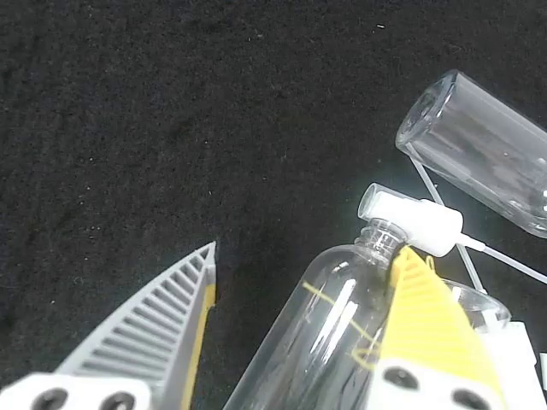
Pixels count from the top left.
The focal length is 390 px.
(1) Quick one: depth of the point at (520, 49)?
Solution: Somewhere near 8.9 in.
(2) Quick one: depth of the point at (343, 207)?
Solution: Somewhere near 7.3 in.
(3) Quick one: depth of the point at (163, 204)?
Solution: Somewhere near 6.9 in.
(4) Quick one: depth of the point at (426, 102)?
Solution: Somewhere near 7.0 in.
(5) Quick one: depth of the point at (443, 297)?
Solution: Somewhere near 4.4 in.
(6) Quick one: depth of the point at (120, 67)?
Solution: Somewhere near 7.4 in.
